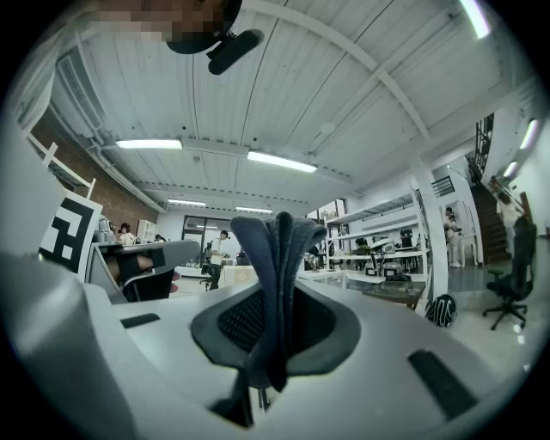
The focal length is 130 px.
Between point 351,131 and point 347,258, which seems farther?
point 347,258

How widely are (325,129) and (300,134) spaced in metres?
0.539

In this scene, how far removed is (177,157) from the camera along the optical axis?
217.8cm

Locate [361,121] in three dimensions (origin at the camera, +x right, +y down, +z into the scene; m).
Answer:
(1.224, -1.400, 1.480)

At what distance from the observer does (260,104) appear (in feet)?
4.503

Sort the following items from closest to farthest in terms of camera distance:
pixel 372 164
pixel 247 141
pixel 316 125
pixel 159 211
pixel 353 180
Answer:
pixel 316 125, pixel 247 141, pixel 372 164, pixel 353 180, pixel 159 211

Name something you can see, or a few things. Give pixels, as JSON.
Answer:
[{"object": "cloth", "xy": [275, 259]}]

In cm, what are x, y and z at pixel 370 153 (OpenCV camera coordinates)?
(179.3, -122.0, 207.7)

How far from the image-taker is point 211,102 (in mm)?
1264

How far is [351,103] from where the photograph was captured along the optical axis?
1239mm

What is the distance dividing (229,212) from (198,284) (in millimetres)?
2999

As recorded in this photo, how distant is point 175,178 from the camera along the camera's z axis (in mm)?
2893

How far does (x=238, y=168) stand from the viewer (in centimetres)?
273.3

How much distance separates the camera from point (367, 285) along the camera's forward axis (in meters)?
2.499

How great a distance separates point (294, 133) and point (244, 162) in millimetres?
1196

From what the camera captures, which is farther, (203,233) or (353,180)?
(203,233)

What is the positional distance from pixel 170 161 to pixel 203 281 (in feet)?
12.730

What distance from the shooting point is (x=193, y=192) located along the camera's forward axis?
344.3cm
